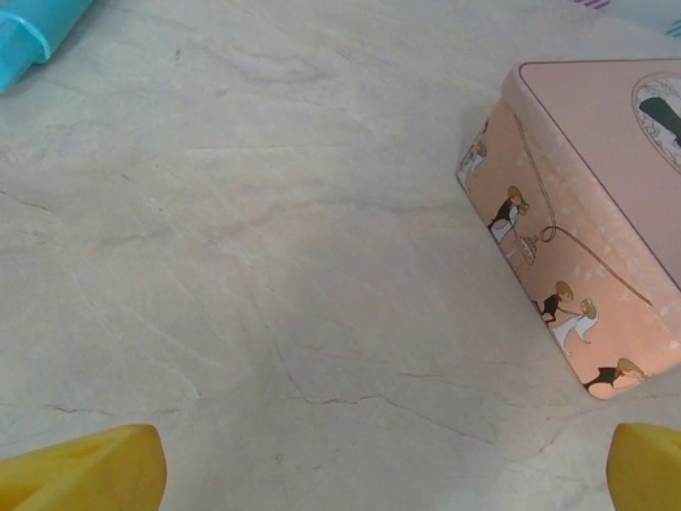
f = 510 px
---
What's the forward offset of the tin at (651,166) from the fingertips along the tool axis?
around 19.3 cm
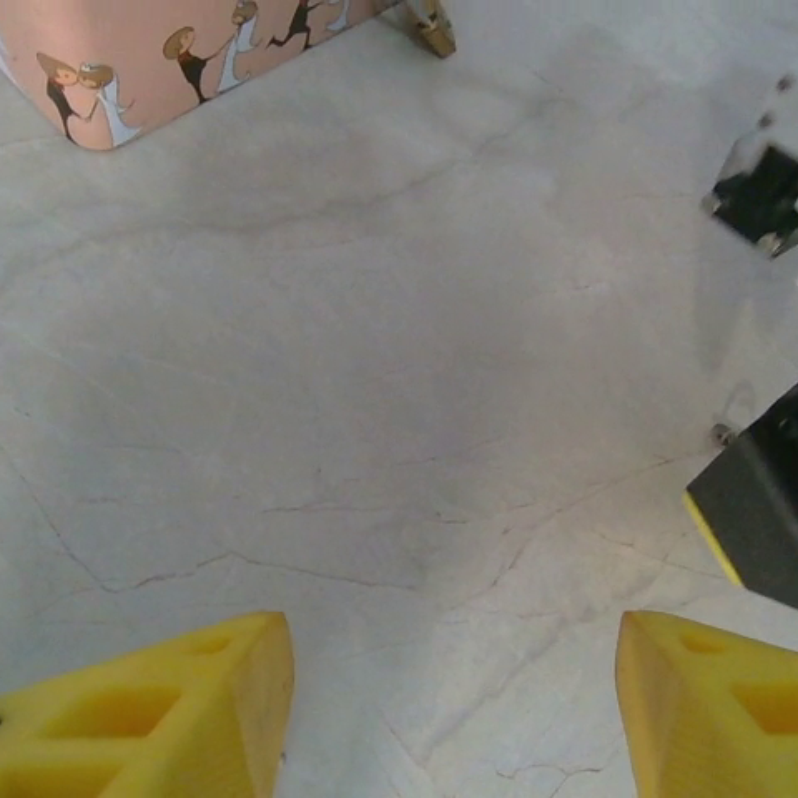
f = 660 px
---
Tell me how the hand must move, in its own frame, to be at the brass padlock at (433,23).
left: 0.7 cm; up: 9.6 cm; forward: 25.0 cm
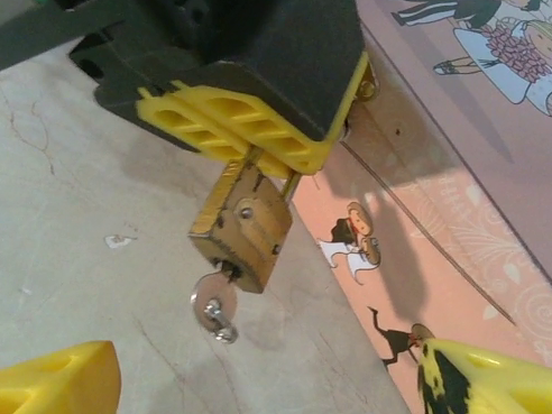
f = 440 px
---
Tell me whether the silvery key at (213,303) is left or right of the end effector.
left
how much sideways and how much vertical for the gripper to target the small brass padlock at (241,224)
left: 0.7 cm; up: 1.5 cm
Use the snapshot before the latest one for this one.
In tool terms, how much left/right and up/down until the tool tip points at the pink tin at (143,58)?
left: 10.0 cm; up: 8.0 cm
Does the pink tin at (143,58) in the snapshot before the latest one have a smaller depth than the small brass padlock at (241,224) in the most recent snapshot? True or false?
false
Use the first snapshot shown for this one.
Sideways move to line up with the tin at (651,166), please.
right: 14.2 cm
